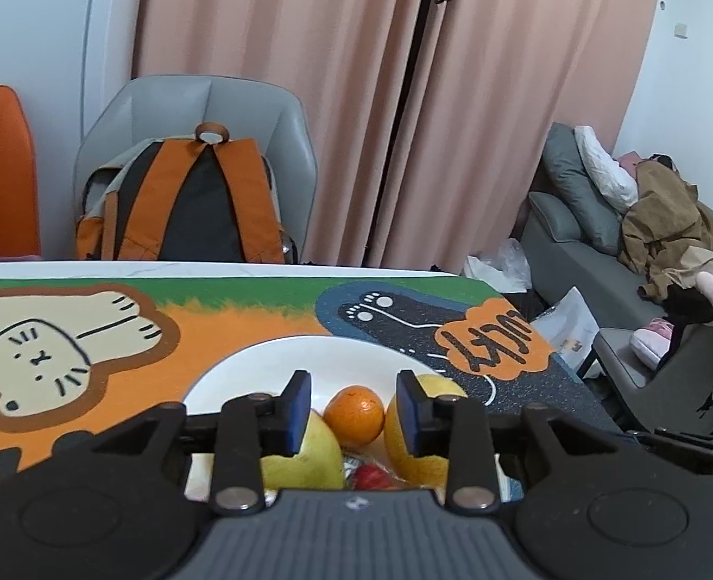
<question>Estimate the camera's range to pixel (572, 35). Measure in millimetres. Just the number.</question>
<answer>1452</answer>
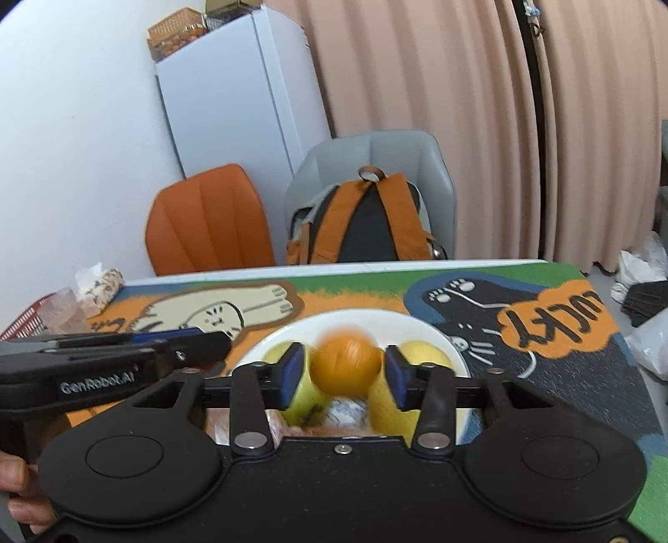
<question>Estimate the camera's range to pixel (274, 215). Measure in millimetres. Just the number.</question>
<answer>1128</answer>
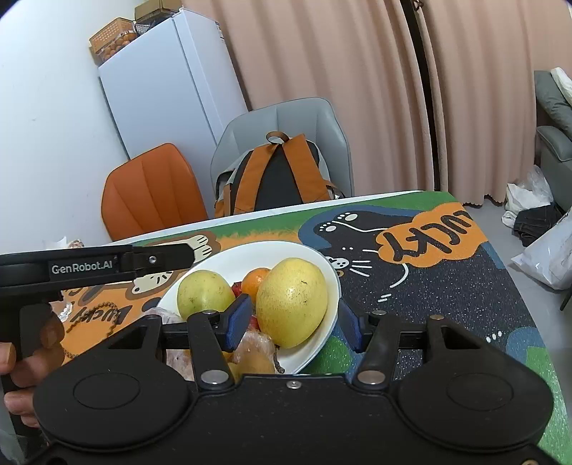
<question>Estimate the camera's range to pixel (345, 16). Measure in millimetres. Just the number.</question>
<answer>1008</answer>
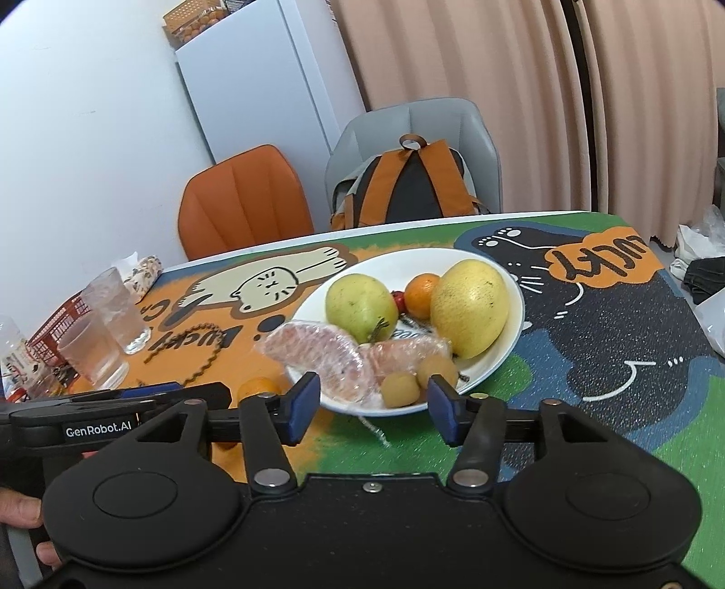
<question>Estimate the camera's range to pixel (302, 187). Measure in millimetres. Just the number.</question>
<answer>1150</answer>
